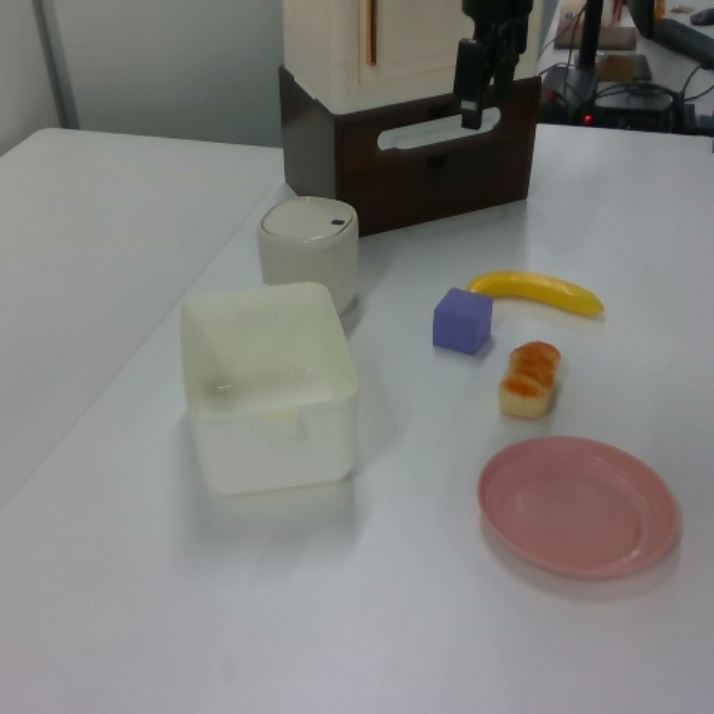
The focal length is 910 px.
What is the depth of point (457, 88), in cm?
97.5
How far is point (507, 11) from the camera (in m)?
0.942
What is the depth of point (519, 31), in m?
1.039
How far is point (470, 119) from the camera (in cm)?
100.7
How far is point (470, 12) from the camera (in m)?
0.961
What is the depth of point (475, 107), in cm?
99.8
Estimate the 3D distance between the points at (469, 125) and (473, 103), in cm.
2.8
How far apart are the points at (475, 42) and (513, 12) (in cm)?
4.9
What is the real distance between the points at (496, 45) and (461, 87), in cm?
5.8
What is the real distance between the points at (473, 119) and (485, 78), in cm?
4.7
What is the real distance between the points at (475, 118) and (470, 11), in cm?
11.3
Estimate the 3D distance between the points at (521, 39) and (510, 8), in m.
0.110
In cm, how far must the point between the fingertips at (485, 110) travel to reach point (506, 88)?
4.6
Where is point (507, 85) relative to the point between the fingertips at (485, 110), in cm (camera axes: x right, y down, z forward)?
2.9, -3.4, 1.4
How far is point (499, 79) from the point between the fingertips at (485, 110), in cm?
4.8
